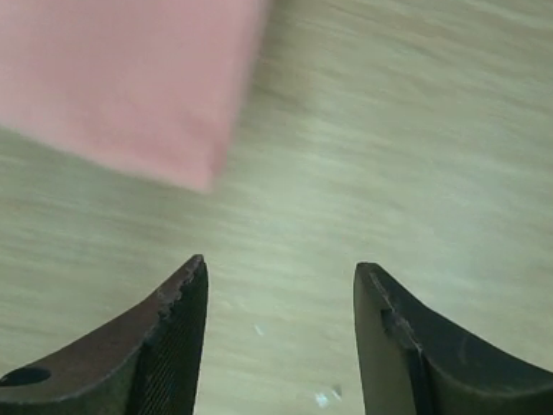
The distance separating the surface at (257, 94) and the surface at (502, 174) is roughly 13.4 cm.
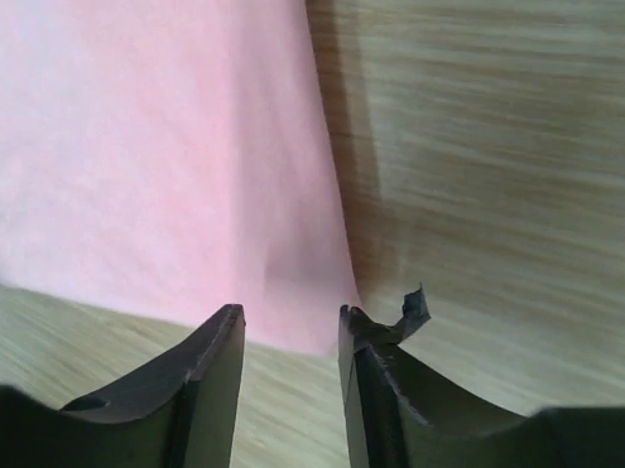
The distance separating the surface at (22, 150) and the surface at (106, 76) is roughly 7.6 cm.
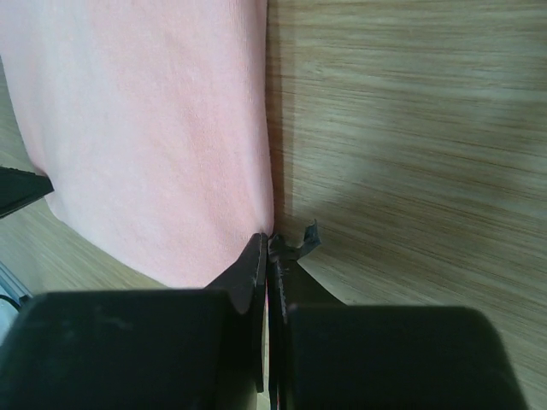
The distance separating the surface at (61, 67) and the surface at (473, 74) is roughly 22.6 cm.
